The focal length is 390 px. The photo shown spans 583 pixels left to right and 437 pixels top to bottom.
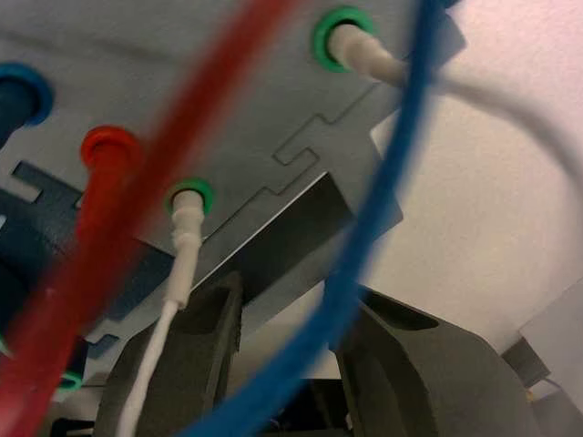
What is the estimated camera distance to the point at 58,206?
0.188 meters

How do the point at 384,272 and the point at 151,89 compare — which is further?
the point at 384,272

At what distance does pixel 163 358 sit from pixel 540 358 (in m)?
0.413

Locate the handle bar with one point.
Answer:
[277,236]

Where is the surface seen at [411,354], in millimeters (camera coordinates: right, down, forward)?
(24, 27, 79)

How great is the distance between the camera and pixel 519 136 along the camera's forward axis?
0.240 meters

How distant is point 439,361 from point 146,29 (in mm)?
149

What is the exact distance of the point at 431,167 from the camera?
240 mm

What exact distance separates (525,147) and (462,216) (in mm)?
57

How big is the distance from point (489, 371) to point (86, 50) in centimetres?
16.7

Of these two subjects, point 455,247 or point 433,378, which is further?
point 455,247

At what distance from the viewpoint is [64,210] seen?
190mm

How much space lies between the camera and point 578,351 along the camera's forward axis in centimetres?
35.6

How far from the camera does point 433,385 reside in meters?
0.072

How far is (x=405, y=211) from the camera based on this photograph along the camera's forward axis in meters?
0.261

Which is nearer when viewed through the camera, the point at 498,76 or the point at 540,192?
the point at 498,76

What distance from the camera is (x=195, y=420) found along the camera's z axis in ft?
0.221

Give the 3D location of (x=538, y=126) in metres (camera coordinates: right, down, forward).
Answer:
(0.143, -0.054, 0.237)
